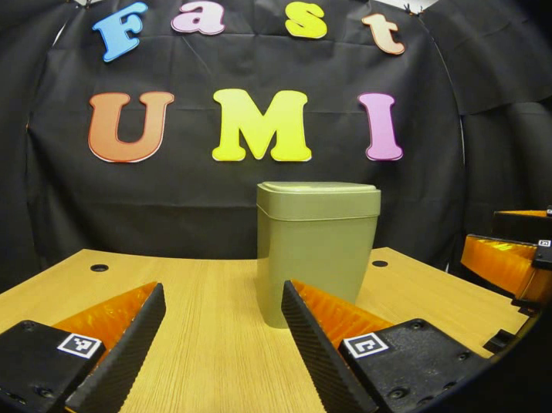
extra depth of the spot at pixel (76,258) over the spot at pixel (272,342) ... 16.4 cm
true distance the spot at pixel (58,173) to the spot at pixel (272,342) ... 79.5 cm
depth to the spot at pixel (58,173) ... 54.7 cm
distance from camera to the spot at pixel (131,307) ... 10.0 cm
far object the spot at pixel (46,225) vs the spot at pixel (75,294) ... the spot at pixel (46,225)
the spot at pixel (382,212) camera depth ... 86.7 cm
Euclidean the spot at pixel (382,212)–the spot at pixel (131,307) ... 90.1 cm
